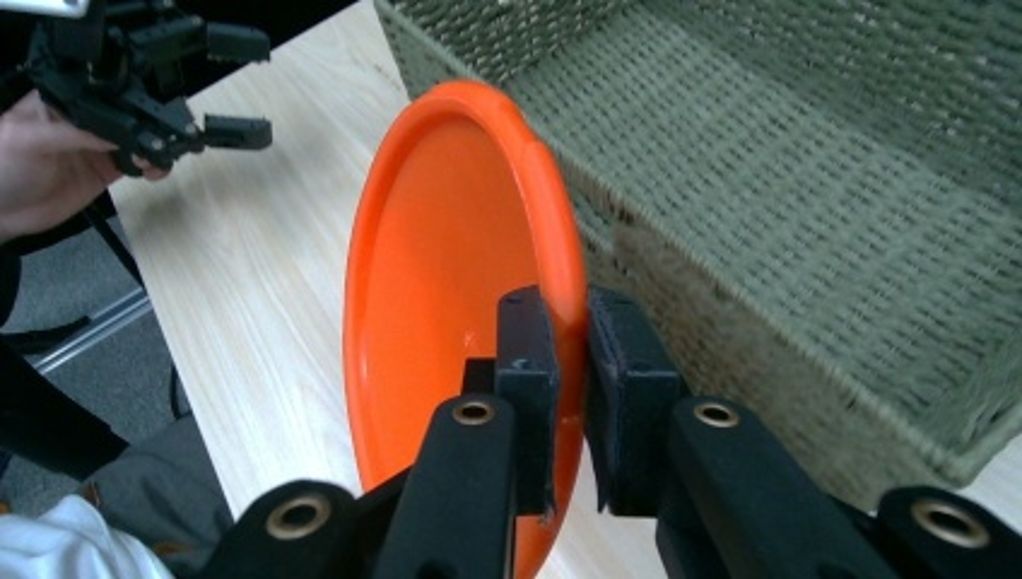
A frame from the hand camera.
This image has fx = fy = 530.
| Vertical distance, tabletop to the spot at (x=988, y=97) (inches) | 1.5 |
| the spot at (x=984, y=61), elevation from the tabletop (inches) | 2.2 |
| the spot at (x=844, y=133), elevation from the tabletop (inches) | 0.0 |
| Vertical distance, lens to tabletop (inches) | 11.8 |
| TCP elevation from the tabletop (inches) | 7.8 |
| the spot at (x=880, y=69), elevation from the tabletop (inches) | 1.1 |
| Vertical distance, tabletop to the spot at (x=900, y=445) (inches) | 4.4 |
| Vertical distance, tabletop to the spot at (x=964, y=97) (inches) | 1.3 |
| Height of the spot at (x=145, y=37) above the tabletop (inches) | 5.0 |
